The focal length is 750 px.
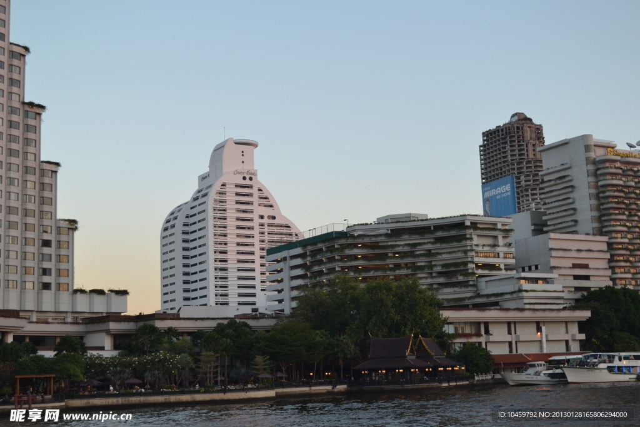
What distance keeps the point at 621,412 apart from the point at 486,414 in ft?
42.8

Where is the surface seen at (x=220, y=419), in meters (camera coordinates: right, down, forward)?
(-10.43, 21.59, 78.62)

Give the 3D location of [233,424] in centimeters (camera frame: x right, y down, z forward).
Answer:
(-857, 2085, 7438)

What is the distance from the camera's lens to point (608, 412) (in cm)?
7438

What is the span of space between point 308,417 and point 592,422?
28340mm

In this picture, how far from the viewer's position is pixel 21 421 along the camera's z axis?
79938 millimetres

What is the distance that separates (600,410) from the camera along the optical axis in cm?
7656

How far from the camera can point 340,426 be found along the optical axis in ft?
235

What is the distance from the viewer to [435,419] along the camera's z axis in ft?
245

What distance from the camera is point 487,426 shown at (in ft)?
224

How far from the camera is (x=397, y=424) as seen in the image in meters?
71.9

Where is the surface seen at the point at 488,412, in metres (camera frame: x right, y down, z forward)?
(17.62, 20.85, 78.56)

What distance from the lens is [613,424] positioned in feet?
219

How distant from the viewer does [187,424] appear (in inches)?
2950
